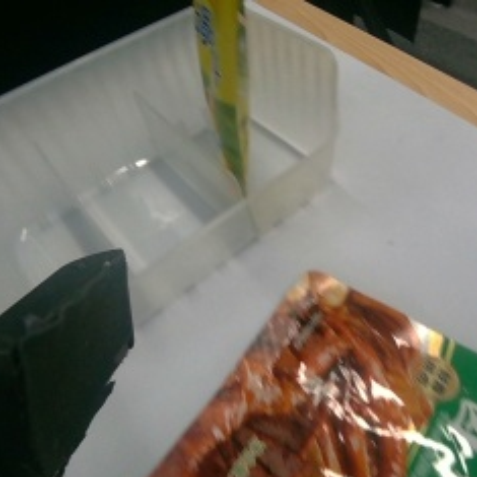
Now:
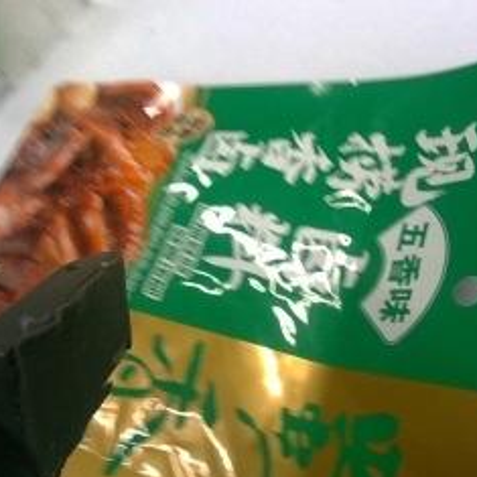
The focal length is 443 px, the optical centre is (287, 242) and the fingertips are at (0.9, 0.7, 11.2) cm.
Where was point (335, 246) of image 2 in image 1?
out of view
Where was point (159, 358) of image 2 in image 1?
out of view
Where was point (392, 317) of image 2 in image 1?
out of view
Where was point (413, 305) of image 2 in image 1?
out of view
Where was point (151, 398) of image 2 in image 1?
out of view
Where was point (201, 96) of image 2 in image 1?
[447, 347]
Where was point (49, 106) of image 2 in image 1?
[302, 288]
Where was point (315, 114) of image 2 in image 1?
out of view
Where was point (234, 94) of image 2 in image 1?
out of view
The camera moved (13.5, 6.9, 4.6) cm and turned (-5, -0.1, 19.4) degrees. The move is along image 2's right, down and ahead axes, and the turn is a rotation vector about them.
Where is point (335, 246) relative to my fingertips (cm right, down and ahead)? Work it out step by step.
In image 1: out of view, so can't triangulate
Depth by eye ≈ 13.6 cm
Right of the camera = (x - centre x) × depth / focal length = (335 - 287) × 13.6 / 443 = 1.5 cm
Down from the camera = (y - centre y) × depth / focal length = (246 - 242) × 13.6 / 443 = 0.1 cm
From the fingertips = (right, down, depth) - fingertips = (1.5, 0.1, 13.6) - (0.9, 0.7, 11.2) = (0.6, -0.6, 2.4) cm
Would closing now pinch that exact spot? no
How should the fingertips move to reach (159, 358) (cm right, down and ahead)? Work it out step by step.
In image 1: out of view, so can't triangulate
Depth by eye ≈ 13.7 cm
Right of the camera = (x - centre x) × depth / focal length = (159 - 287) × 13.7 / 443 = -4.0 cm
Down from the camera = (y - centre y) × depth / focal length = (358 - 242) × 13.7 / 443 = 3.6 cm
From the fingertips = (right, down, depth) - fingertips = (-4.0, 3.6, 13.7) - (0.9, 0.7, 11.2) = (-4.9, 2.9, 2.5) cm
Would closing now pinch that exact spot? no
